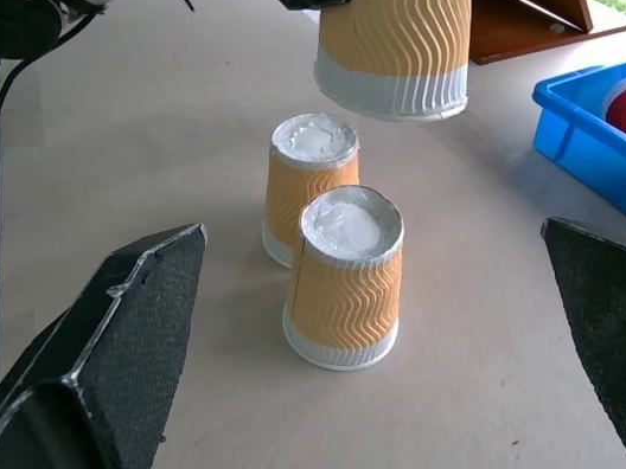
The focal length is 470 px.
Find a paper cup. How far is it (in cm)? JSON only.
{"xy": [340, 320], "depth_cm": 24.4}
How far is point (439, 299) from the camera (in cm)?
30.3
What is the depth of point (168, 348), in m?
0.080
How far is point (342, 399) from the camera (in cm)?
25.3
